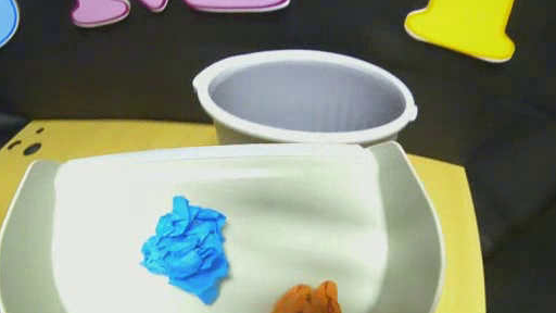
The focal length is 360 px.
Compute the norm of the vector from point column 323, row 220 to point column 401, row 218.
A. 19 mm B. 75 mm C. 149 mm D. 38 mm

D

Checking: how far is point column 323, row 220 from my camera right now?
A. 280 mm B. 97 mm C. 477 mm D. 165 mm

D

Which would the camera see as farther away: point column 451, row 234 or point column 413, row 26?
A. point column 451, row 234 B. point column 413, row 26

A

